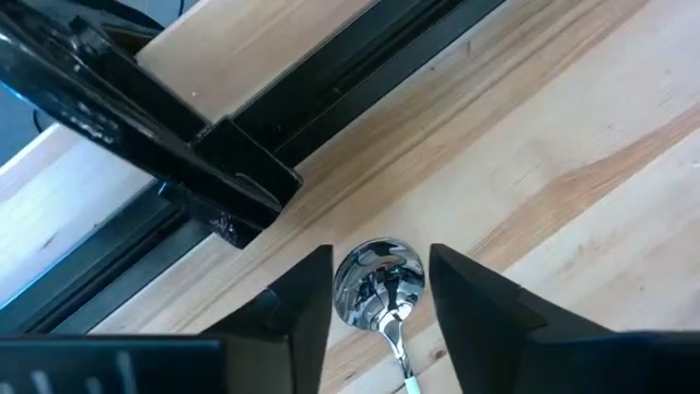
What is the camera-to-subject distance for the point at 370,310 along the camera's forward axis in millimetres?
119

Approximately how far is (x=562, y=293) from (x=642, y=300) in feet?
0.157

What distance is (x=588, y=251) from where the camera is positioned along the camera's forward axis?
0.147m

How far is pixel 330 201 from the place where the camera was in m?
0.115

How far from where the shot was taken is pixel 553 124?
0.402ft

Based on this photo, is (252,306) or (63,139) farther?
(63,139)

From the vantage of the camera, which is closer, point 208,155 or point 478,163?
point 208,155

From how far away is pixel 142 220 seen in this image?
0.087 m

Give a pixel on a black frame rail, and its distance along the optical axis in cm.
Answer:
(329, 77), 8.7 cm

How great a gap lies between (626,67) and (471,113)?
0.059 metres

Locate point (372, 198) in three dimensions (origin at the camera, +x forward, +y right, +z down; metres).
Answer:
(0.118, 0.007, -0.001)

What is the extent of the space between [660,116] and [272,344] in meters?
0.159

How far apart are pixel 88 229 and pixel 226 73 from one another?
59 mm

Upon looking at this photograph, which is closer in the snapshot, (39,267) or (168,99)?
(168,99)

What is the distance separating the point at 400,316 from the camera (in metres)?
0.122

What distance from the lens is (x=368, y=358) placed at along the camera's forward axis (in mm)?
141

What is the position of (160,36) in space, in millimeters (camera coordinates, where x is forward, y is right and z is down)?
(91, -50, -42)

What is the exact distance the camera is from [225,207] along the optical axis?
0.080 m
